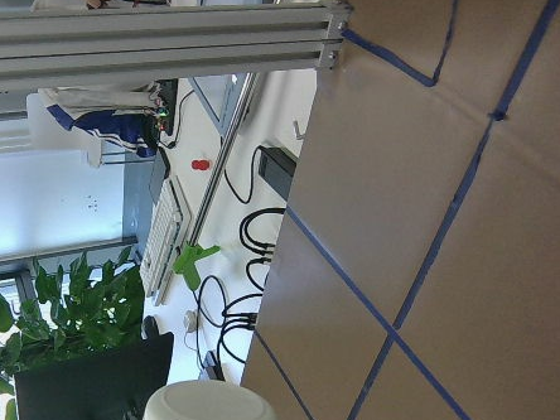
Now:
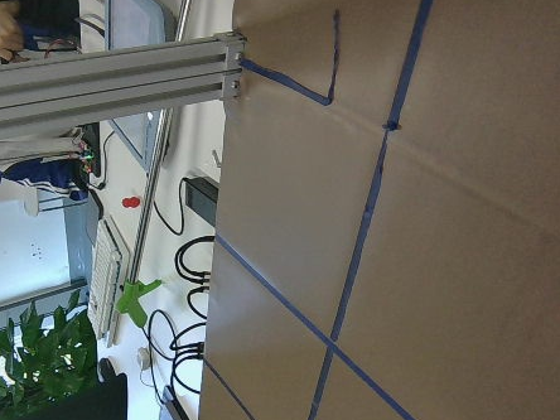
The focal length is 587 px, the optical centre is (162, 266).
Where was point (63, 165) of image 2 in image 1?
[135, 120]
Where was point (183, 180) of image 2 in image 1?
[258, 149]
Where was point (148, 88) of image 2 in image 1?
[240, 49]
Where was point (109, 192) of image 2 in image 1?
[178, 152]
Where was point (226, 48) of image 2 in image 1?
[330, 16]
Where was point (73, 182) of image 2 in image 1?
[142, 138]
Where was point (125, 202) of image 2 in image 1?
[194, 164]
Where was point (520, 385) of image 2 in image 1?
out of view
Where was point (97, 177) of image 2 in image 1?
[169, 135]
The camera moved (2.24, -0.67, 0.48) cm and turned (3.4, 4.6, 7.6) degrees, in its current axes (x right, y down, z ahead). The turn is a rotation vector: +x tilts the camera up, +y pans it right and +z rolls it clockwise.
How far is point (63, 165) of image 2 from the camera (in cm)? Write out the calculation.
Match in image 1: (135, 120)
Lens distortion: small
Corrected for the turn = (135, 120) rotated by (-3.4, -4.6, -7.6) degrees = (72, 163)
Shift in x = 72 − 63 = 9 px, too small to triangulate
Depth by eye ≈ 178.0 cm
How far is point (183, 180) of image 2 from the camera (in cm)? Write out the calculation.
Match in image 1: (258, 149)
Lens distortion: small
Corrected for the turn = (258, 149) rotated by (-3.4, -4.6, -7.6) degrees = (196, 177)
Shift in x = 196 − 183 = 13 px
Pixels from centre = 196 − 162 = 34 px
Depth = (focal length × move right − pixels from centre × move ahead) ÷ shift = (587 × 2.24 − 34 × 0.48) ÷ 13 = (1314.88 − 16.32) ÷ 13 = 1298.56 ÷ 13 = 99.9 cm
